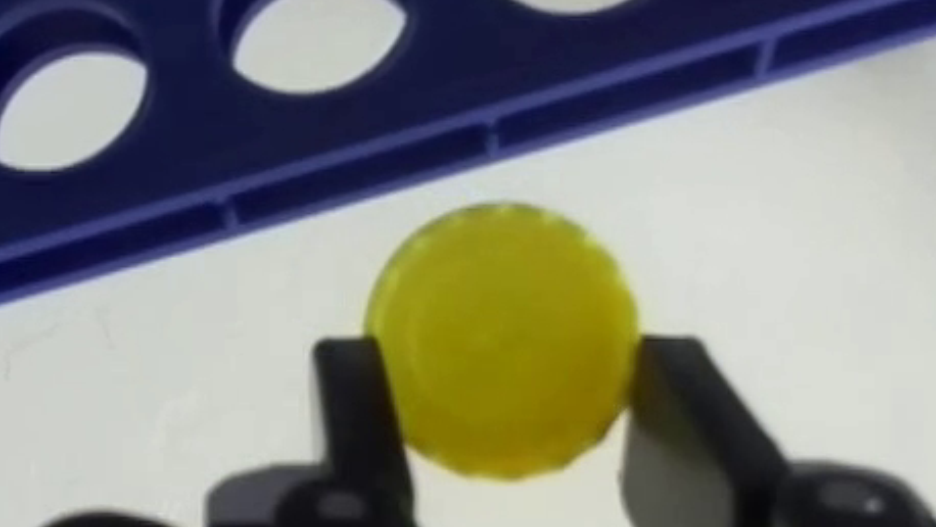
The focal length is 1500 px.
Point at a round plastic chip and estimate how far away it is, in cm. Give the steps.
Pixel: (505, 309)
Edges: (463, 211), (555, 469)
Apparent span = sqrt((555 - 463)^2 + (469 - 211)^2) = 274 px
True span ≈ 3.0 cm
Distance = focal length * true span / apparent span = 1500 * 3.0 / 274 = 16.4 cm
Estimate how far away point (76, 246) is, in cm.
19.4
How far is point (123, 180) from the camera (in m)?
0.19
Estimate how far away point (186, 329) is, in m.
0.42
